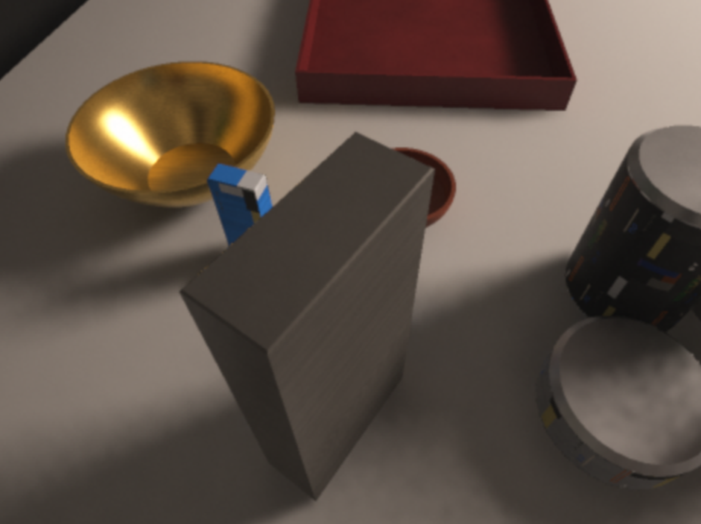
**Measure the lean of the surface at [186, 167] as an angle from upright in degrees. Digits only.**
90

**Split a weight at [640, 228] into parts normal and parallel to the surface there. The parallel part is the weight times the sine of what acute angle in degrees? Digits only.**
90

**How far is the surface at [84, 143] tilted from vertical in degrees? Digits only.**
25

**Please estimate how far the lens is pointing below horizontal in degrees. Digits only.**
55

